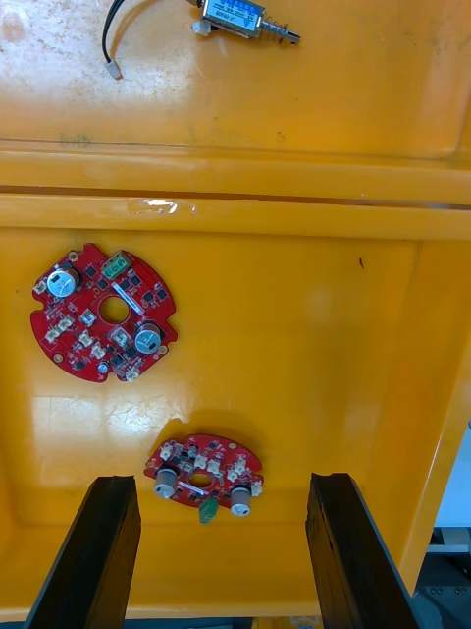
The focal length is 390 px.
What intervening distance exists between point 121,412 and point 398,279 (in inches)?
8.86

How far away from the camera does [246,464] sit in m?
0.302

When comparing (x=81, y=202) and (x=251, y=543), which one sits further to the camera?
(x=251, y=543)

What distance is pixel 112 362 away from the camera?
0.264 m

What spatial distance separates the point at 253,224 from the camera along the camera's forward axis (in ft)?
0.599

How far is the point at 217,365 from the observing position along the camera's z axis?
283 mm

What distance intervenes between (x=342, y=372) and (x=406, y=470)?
0.079 meters

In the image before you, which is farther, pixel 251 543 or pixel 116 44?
pixel 251 543

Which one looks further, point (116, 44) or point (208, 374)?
point (208, 374)

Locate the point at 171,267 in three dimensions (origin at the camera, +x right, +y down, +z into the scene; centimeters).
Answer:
(-3.6, -2.4, 25.5)

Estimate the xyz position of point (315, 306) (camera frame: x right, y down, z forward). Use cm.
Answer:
(6.2, 0.1, 26.9)

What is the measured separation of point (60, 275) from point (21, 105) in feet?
0.323

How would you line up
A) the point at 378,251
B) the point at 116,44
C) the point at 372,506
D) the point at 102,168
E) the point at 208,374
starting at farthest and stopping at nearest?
1. the point at 372,506
2. the point at 208,374
3. the point at 378,251
4. the point at 116,44
5. the point at 102,168

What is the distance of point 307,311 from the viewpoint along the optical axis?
0.270m

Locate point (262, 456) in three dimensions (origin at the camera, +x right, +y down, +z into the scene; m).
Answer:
(0.030, 0.125, 0.317)

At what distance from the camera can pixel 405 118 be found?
8.92 inches

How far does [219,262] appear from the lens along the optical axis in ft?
0.837

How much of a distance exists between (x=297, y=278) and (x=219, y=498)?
20.0 cm

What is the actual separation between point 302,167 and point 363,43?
10.1 cm

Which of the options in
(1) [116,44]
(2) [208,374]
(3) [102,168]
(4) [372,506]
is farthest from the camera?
(4) [372,506]

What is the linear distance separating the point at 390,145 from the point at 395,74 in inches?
1.50

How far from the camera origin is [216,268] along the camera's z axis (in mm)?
257

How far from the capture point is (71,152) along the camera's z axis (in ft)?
0.554
